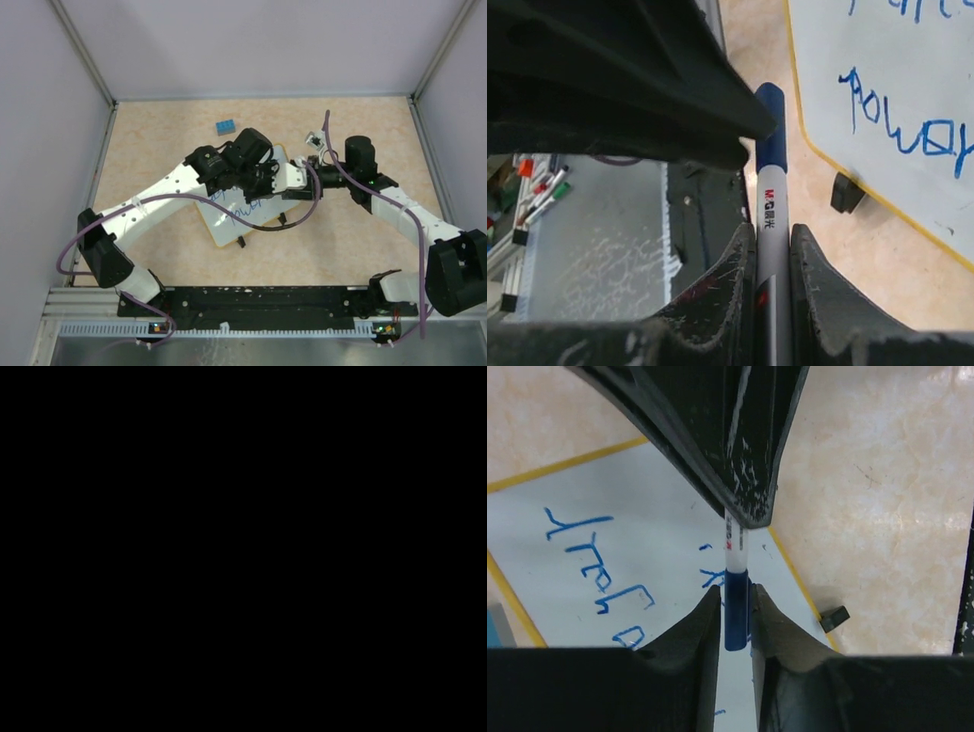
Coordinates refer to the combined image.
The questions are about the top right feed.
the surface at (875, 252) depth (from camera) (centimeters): 33.9
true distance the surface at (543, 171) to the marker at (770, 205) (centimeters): 82.8
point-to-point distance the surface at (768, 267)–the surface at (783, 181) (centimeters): 5.4
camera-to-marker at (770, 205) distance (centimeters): 14.5
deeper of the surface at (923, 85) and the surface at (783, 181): surface at (923, 85)
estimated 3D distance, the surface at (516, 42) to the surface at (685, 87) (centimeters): 4.5
